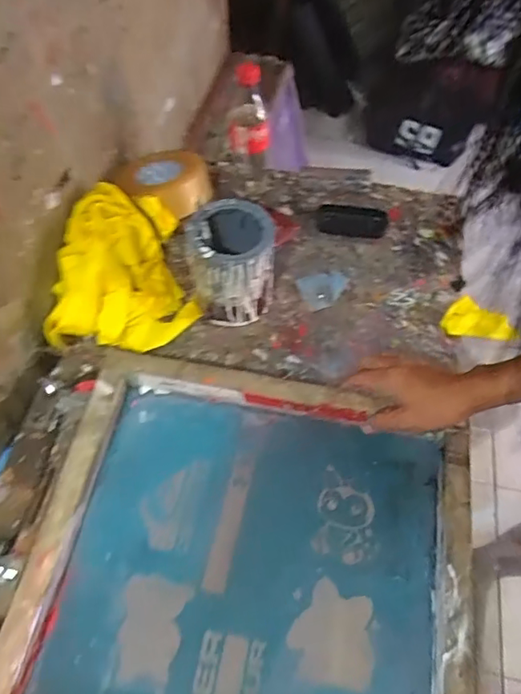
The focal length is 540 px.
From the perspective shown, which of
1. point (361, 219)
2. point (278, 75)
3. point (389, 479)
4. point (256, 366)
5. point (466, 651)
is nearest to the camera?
point (466, 651)

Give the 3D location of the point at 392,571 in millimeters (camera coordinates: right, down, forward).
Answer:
(145, 246, 597)

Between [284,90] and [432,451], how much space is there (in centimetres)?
88.6

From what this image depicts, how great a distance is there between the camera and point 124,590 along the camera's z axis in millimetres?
573

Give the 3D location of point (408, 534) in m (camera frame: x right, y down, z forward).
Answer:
(0.167, 0.213, 0.617)

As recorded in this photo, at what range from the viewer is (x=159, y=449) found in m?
0.658

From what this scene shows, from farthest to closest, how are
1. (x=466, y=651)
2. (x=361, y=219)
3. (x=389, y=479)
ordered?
(x=361, y=219) > (x=389, y=479) > (x=466, y=651)

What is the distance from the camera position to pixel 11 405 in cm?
70.0

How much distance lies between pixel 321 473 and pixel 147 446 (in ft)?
0.697

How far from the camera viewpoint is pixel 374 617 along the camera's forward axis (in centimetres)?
57.2

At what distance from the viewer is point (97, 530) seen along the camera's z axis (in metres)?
0.605

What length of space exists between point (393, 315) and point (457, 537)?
313 mm

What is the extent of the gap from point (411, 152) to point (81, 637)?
1.589 meters

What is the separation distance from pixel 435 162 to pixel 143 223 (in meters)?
1.238

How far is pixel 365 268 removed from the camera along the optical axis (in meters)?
0.814

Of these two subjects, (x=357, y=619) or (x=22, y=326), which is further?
(x=22, y=326)

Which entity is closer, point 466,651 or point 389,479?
point 466,651

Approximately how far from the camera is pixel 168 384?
0.681 metres

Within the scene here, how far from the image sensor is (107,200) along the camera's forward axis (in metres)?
0.733

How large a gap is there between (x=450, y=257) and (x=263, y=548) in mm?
510

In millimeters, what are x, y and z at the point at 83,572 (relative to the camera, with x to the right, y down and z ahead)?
(-188, 240, 579)

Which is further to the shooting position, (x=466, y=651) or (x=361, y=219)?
(x=361, y=219)

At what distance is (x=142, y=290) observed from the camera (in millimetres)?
749
